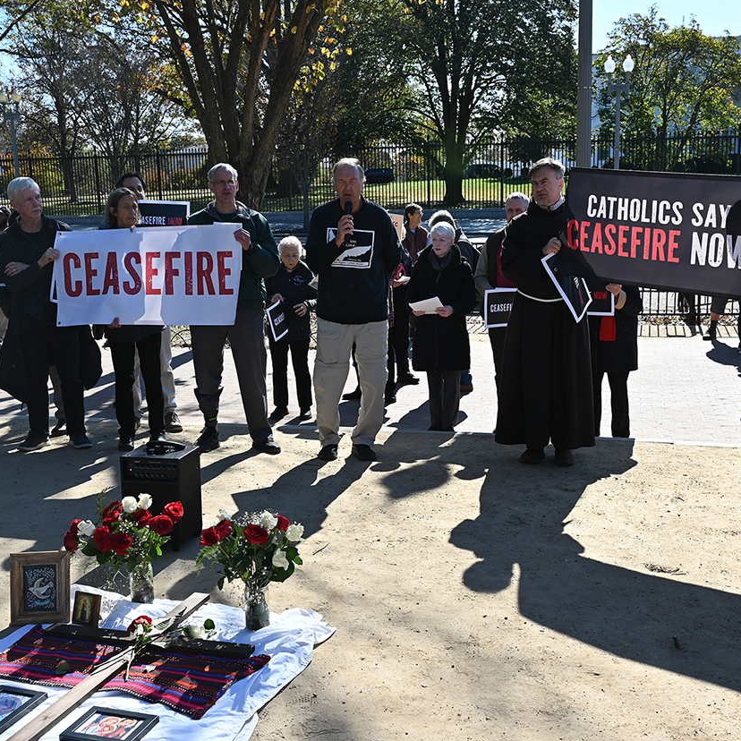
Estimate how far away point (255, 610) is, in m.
4.23
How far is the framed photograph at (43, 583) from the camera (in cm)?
432.0
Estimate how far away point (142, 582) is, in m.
4.52
